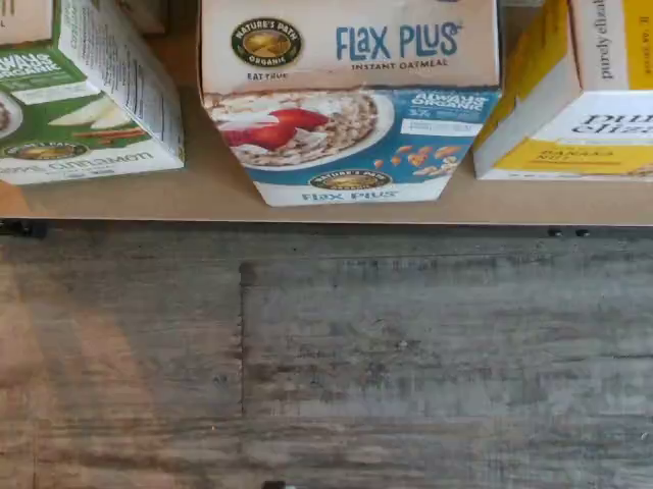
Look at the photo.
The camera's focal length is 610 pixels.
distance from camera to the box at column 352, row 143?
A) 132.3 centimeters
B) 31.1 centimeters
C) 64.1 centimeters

B

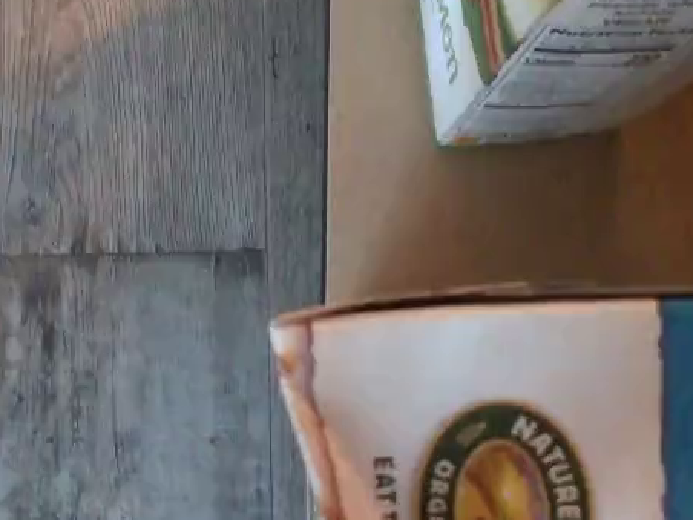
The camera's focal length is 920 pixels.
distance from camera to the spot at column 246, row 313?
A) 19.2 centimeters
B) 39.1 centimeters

B

